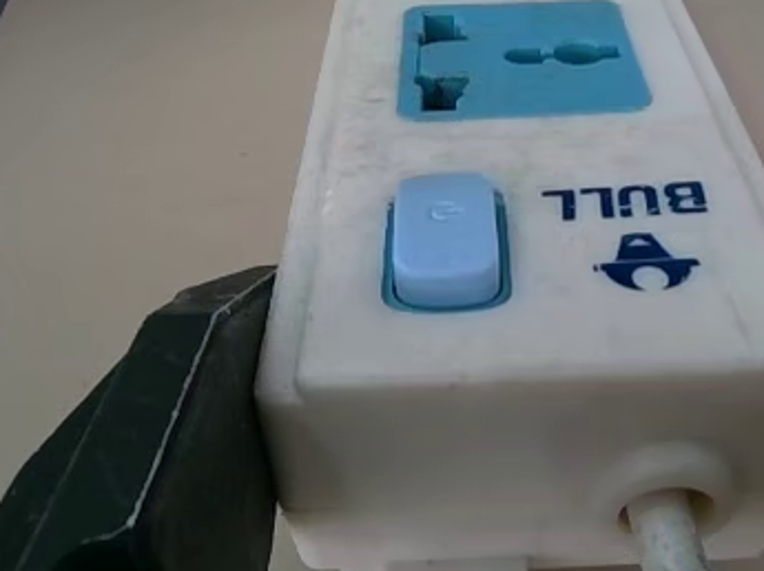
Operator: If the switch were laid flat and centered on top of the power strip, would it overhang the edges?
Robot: No
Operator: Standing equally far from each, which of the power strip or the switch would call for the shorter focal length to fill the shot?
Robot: The power strip
